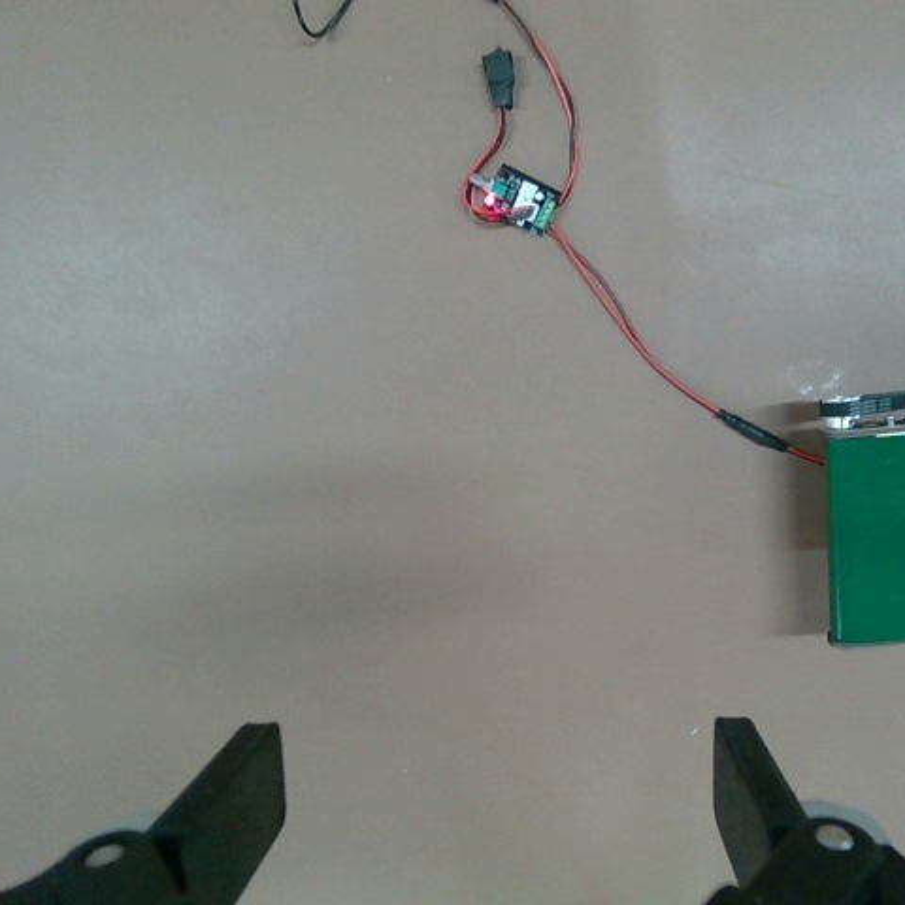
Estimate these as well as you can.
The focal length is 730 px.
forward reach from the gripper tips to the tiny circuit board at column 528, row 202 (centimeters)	38.9
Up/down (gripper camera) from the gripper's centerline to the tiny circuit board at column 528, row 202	up
